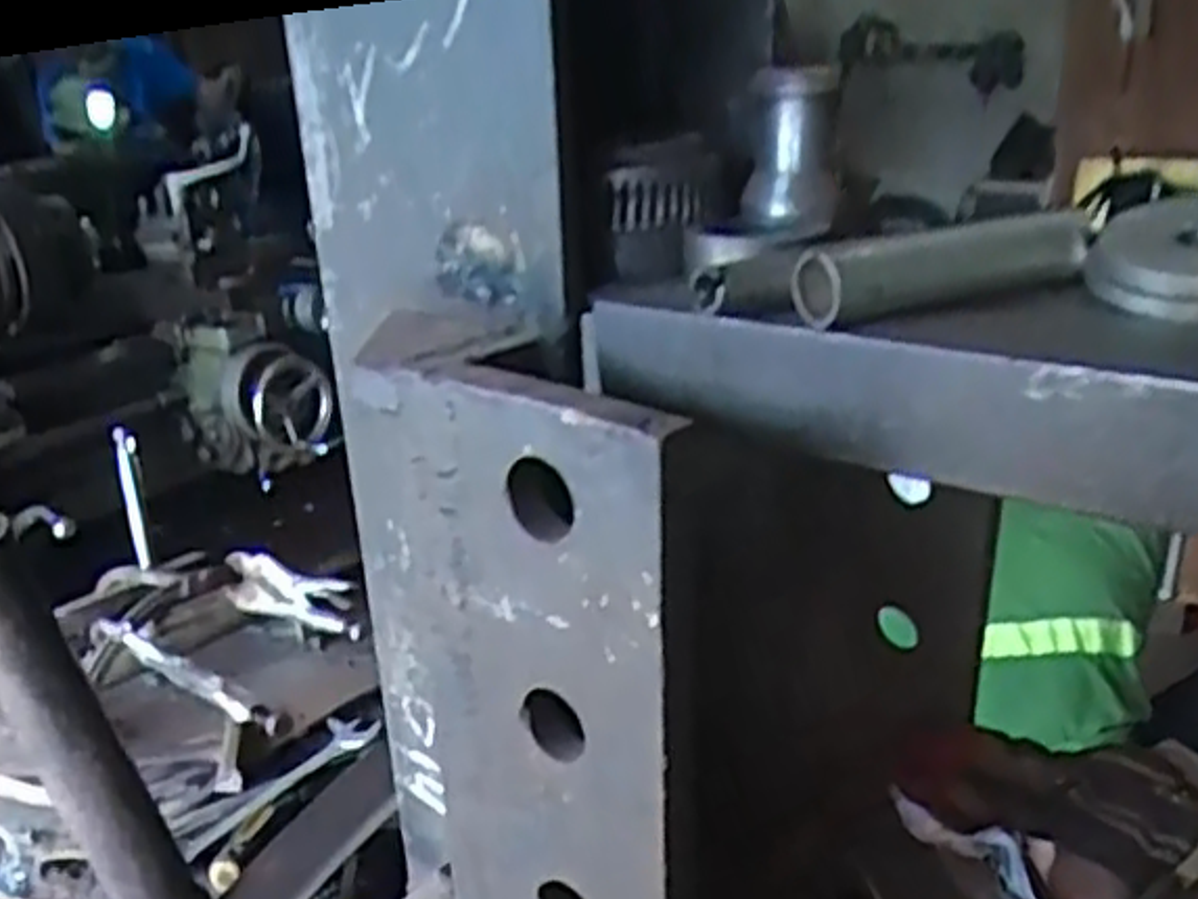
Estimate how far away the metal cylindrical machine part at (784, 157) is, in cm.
53.1
